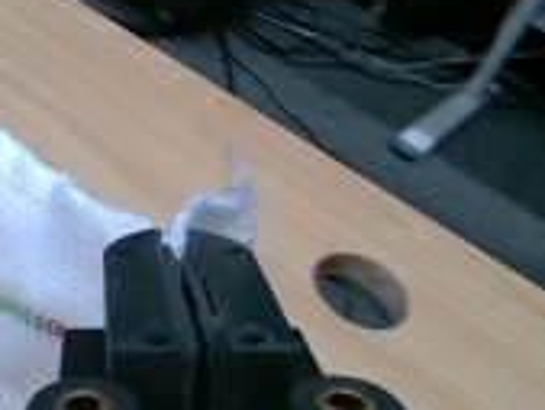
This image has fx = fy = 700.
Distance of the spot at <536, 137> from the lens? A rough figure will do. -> 202 centimetres.
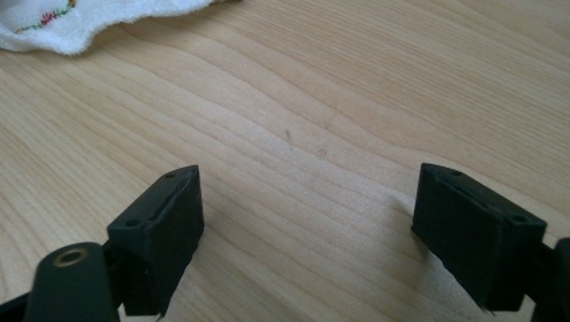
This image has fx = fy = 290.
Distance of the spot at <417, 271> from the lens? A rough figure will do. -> 10 centimetres.
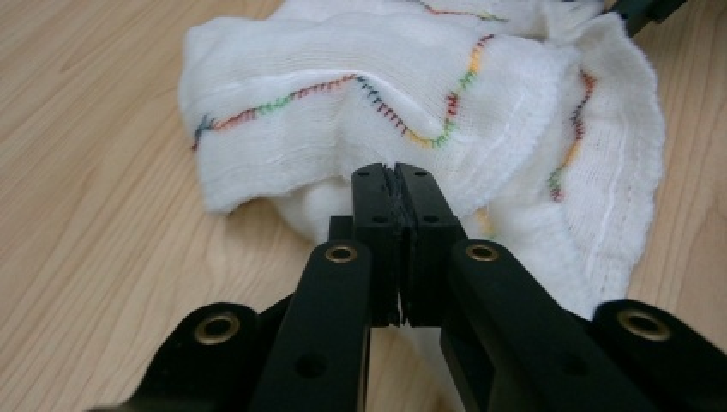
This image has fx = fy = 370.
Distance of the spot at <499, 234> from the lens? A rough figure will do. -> 11 centimetres.
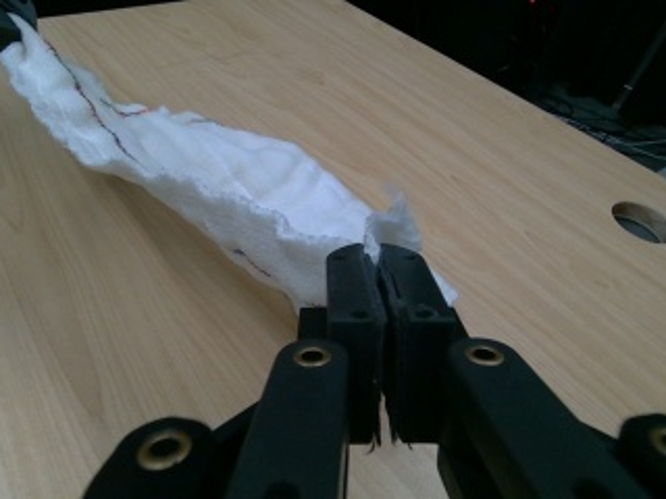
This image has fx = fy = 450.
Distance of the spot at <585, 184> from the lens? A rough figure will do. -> 39 centimetres.
